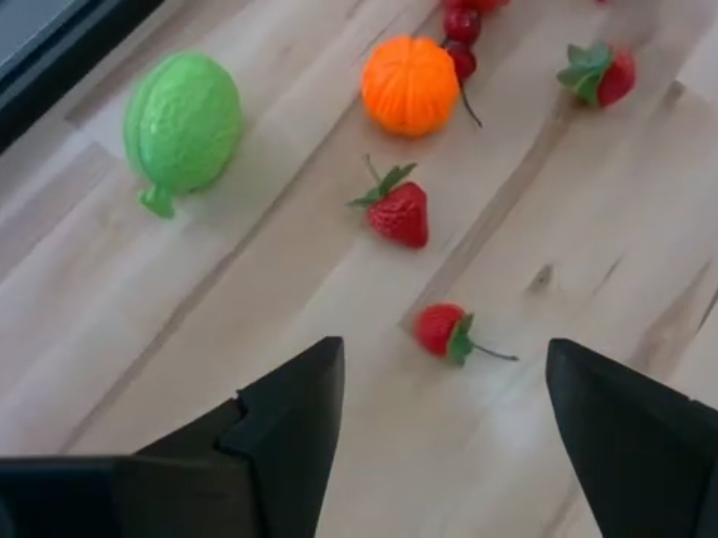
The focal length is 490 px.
- Is the pointing axis of your fingers within 2 cm of the small red berry @ (442, 329)? Reply YES or NO.
= NO.
